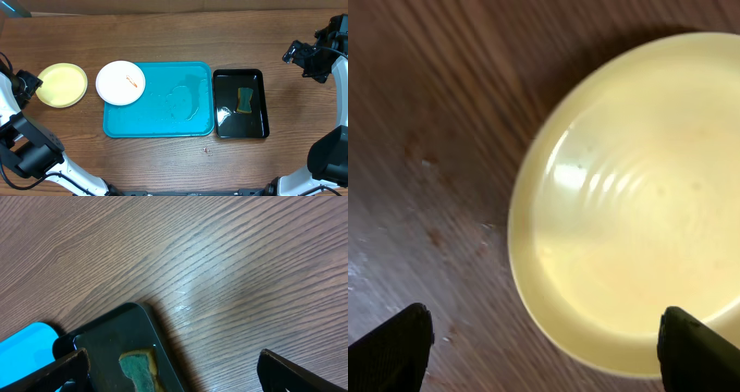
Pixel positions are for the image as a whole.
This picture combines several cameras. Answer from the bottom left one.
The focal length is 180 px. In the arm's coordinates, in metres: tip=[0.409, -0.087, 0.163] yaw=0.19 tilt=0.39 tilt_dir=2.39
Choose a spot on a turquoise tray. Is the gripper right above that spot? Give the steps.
Turquoise tray: at (27, 343)
Going straight down, the gripper lands at: (200, 304)
Gap right in the picture ≈ -0.348 m
Gap up in the picture ≈ -0.100 m
Picture right, in the arm's axes = (cos(yaw), sin(yaw)) = (cos(0.19), sin(0.19)) = (0.982, 0.189)
Picture up, in the arm's axes = (-sin(yaw), cos(yaw)) = (-0.189, 0.982)
Move = gap right × picture right + gap up × picture up = -0.348 × (0.982, 0.189) + (-0.100) × (-0.189, 0.982) = (-0.323, -0.164) m
Goal = tip + move = (0.409, -0.087) + (-0.323, -0.164) = (0.086, -0.251) m
Distance to move = √((-0.323)² + (-0.164)²) = 0.362 m
Lined up (within 0.02 m)? 0.362 ≥ 0.02, so no
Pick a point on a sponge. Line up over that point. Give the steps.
Sponge: at (138, 370)
Going straight down, the gripper lands at: (200, 304)
Gap right in the picture ≈ -0.089 m
Gap up in the picture ≈ -0.102 m
Picture right, in the arm's axes = (cos(yaw), sin(yaw)) = (cos(0.19), sin(0.19)) = (0.982, 0.189)
Picture up, in the arm's axes = (-sin(yaw), cos(yaw)) = (-0.189, 0.982)
Move = gap right × picture right + gap up × picture up = -0.089 × (0.982, 0.189) + (-0.102) × (-0.189, 0.982) = (-0.068, -0.117) m
Goal = tip + move = (0.409, -0.087) + (-0.068, -0.117) = (0.341, -0.204) m
Distance to move = √((-0.068)² + (-0.117)²) = 0.135 m
Lined up before the move (within 0.02 m)? 0.135 ≥ 0.02, so no
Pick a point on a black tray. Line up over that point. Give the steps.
Black tray: at (108, 338)
Going straight down, the gripper lands at: (200, 304)
Gap right in the picture ≈ -0.153 m
Gap up in the picture ≈ -0.066 m
Picture right, in the arm's axes = (cos(yaw), sin(yaw)) = (cos(0.19), sin(0.19)) = (0.982, 0.189)
Picture up, in the arm's axes = (-sin(yaw), cos(yaw)) = (-0.189, 0.982)
Move = gap right × picture right + gap up × picture up = -0.153 × (0.982, 0.189) + (-0.066) × (-0.189, 0.982) = (-0.138, -0.094) m
Goal = tip + move = (0.409, -0.087) + (-0.138, -0.094) = (0.271, -0.181) m
Distance to move = √((-0.138)² + (-0.094)²) = 0.167 m
Lined up before the move (within 0.02 m)? 0.167 ≥ 0.02, so no
